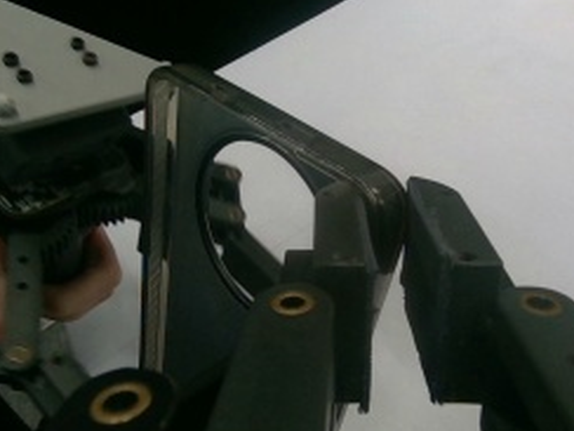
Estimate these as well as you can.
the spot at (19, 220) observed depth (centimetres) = 19.1
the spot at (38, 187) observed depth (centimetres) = 19.4
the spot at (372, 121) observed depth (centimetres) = 39.8
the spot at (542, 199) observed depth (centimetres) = 29.8
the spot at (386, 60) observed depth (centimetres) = 44.7
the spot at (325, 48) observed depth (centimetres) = 49.1
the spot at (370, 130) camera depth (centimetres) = 39.0
